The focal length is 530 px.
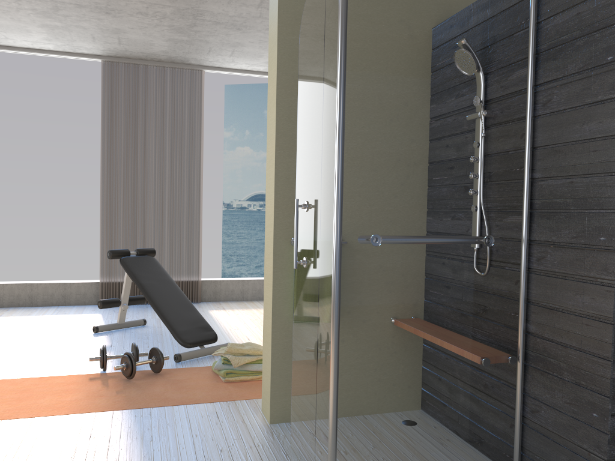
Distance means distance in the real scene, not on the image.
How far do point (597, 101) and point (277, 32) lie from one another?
1.54 m

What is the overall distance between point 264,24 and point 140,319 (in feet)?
9.61

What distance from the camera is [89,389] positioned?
3237 millimetres

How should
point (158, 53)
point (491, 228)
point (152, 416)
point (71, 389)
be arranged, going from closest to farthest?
1. point (491, 228)
2. point (152, 416)
3. point (71, 389)
4. point (158, 53)

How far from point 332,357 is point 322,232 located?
0.47 meters

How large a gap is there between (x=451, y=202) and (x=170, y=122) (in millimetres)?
4705

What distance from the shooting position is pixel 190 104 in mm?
6185

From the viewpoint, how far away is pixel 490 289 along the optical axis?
2.14 m

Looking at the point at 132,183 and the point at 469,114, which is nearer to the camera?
the point at 469,114

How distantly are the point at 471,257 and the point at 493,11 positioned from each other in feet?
3.18

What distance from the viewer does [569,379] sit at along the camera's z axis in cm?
199

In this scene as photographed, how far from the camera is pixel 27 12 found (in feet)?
15.0

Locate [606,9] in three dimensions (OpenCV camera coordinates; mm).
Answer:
(1032, -763, 1836)

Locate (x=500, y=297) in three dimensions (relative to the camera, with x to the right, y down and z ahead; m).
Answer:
(0.78, 0.27, 2.15)

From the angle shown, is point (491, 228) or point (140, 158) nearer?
point (491, 228)

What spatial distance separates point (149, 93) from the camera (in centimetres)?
604

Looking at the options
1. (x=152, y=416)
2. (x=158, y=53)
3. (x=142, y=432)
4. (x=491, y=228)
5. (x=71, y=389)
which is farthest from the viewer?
(x=158, y=53)

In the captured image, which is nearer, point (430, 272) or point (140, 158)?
point (430, 272)

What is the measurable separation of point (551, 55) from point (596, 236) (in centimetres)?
74

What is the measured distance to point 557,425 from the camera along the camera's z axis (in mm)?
2034

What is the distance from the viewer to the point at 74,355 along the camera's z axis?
3967mm

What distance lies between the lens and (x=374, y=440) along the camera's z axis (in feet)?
6.60

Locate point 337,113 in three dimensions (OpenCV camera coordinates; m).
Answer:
(0.11, -0.42, 1.92)
